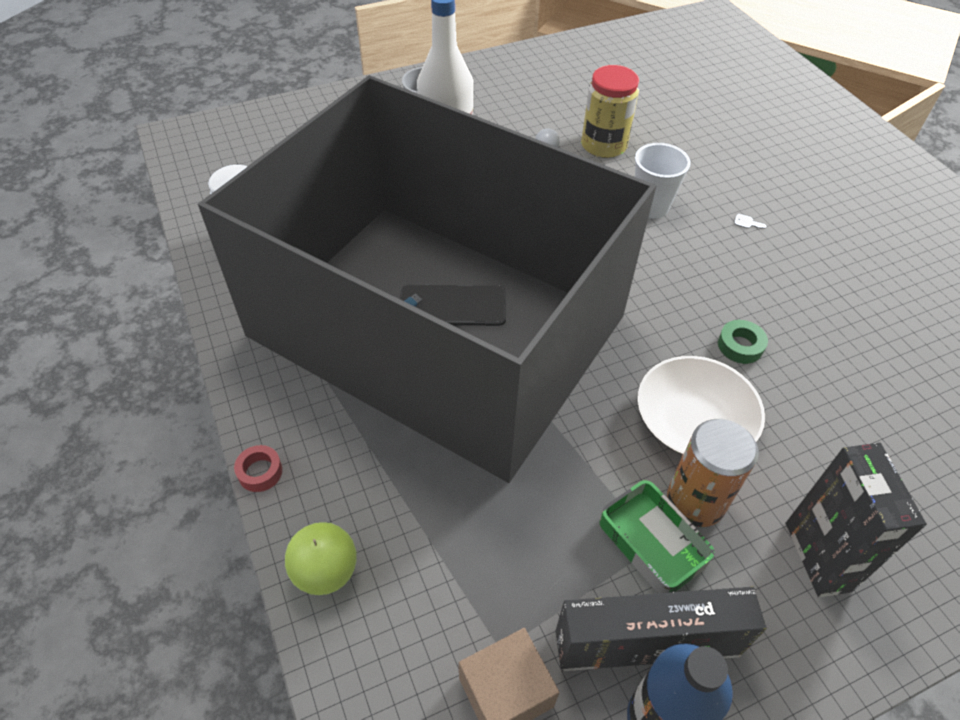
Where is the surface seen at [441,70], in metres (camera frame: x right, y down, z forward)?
(-0.050, -0.376, 0.969)

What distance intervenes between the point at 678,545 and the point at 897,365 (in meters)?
0.409

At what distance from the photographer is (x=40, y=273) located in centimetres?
210.6

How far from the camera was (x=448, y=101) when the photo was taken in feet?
3.247

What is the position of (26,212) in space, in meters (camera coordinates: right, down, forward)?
(-1.376, -0.448, 2.262)

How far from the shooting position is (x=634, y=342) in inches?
38.34

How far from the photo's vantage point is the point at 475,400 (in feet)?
2.484

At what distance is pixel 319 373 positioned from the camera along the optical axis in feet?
3.025

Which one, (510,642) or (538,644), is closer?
(510,642)

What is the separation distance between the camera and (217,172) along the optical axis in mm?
1003

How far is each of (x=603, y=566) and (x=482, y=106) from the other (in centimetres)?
84.4

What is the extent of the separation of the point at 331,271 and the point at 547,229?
1.089ft

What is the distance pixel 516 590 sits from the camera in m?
0.767

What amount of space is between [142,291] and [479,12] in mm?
1170

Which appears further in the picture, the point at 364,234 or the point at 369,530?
the point at 364,234

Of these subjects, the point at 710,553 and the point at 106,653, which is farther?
the point at 106,653

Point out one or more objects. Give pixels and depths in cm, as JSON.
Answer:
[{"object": "can", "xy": [712, 471], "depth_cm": 72.3}]

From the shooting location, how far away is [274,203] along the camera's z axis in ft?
2.942
